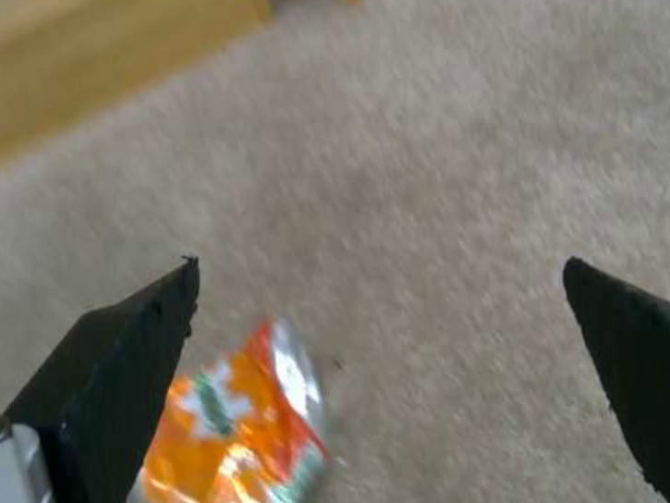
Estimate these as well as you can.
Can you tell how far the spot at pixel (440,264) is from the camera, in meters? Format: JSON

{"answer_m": 0.325}

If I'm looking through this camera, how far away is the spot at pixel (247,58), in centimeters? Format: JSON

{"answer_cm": 52.2}

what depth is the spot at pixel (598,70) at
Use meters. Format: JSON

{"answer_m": 0.413}

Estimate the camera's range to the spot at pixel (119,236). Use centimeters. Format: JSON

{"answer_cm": 39.9}

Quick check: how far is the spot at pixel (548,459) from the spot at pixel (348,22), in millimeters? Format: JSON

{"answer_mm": 420}

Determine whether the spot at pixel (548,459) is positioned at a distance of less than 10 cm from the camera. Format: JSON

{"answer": false}

